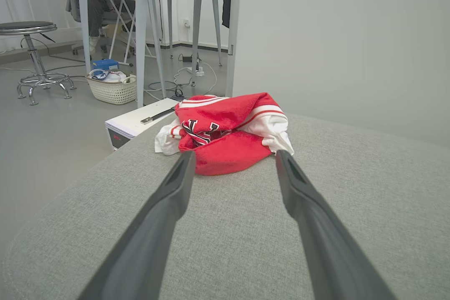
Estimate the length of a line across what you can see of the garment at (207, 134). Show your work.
True size ≈ 20.7 cm
Edge pixels: (155, 137), (286, 131)
Size in pixels = √((286 - 155)² + (137 - 131)²) = 131 px
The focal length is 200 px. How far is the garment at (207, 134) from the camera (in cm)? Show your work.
Distance = focal length · true size / size in pixels = 200 · 20.7 / 131 = 31.6 cm
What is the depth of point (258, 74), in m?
0.721
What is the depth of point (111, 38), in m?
2.172
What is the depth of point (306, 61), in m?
0.640
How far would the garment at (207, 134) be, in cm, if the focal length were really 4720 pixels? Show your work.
Distance = focal length · true size / size in pixels = 4720 · 20.7 / 131 = 745.8 cm
